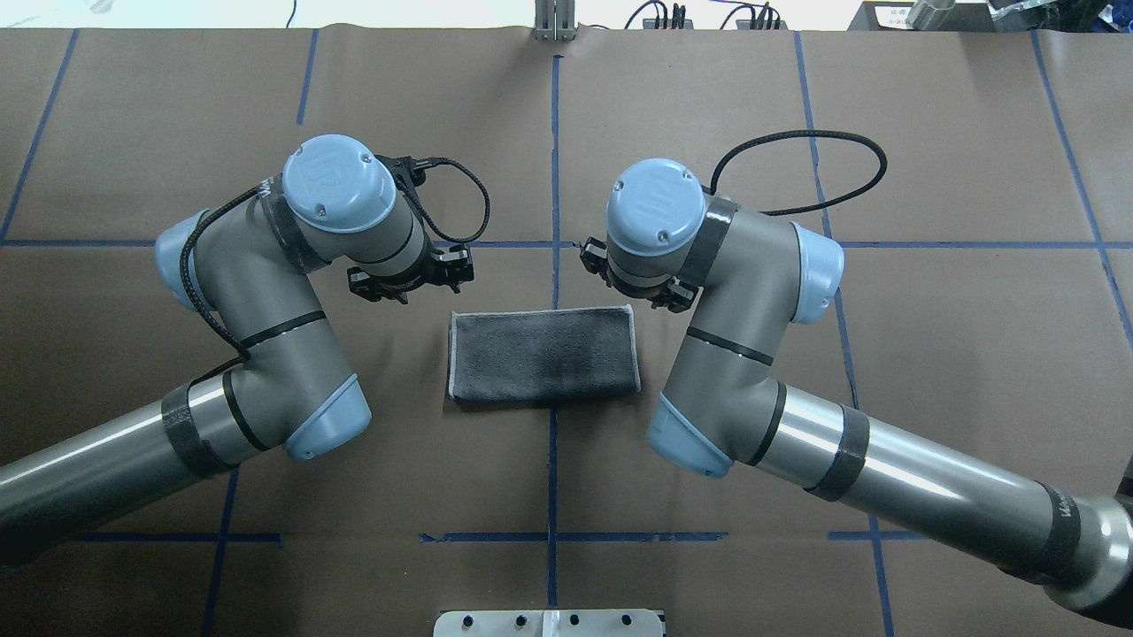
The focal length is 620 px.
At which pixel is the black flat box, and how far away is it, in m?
(870, 16), 1.113 m
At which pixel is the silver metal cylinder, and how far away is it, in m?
(925, 15), 1.082 m
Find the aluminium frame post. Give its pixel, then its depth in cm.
(554, 19), 99.0 cm
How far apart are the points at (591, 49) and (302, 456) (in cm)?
80.2
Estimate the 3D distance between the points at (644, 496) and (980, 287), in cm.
56.9
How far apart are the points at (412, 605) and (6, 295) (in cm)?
71.2
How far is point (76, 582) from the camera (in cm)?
73.2
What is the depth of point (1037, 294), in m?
0.874
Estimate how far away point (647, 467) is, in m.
0.787
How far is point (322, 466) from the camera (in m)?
0.785
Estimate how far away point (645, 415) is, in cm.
80.9
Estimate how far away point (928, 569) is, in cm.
74.9
